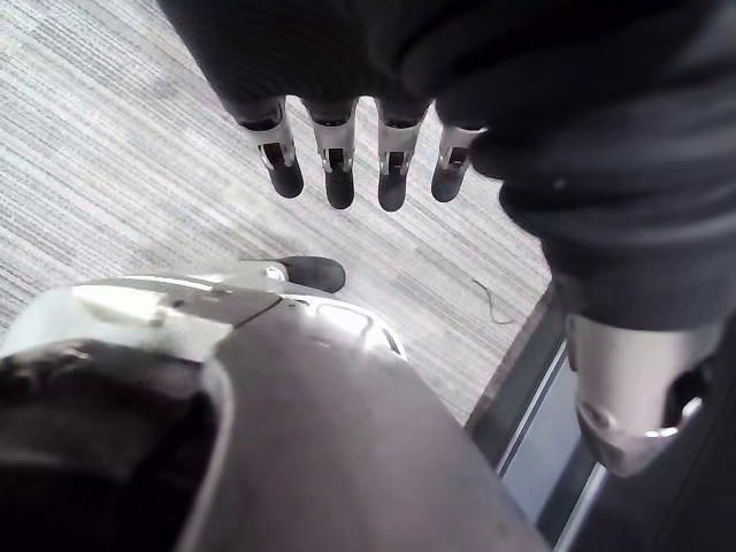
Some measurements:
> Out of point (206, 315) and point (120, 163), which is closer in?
Point (206, 315).
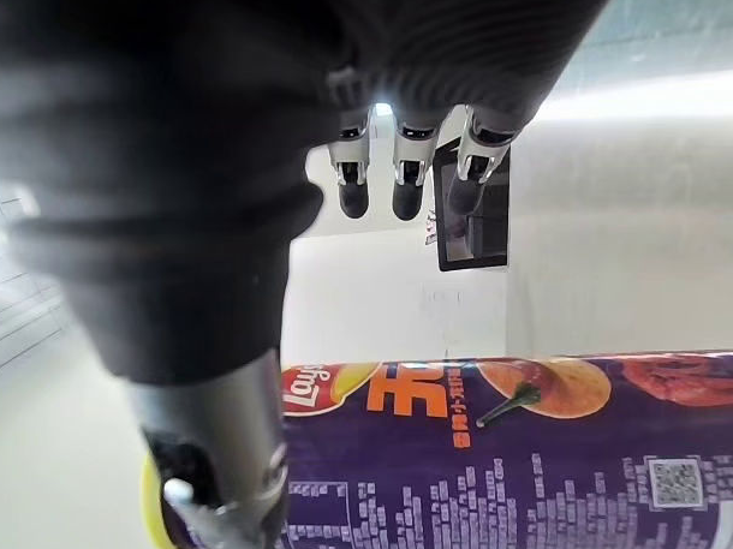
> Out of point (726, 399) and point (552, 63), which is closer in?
Point (552, 63).
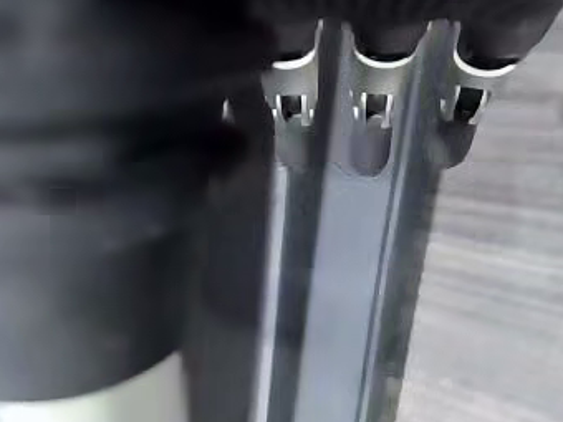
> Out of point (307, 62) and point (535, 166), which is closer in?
Point (307, 62).
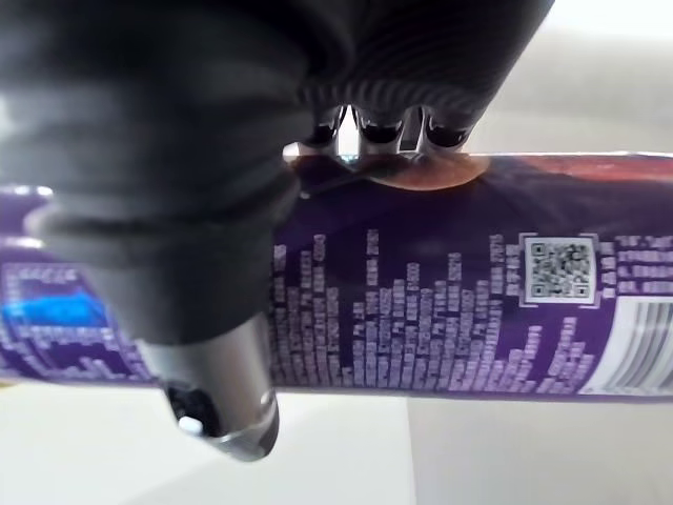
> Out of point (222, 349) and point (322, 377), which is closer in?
Point (222, 349).
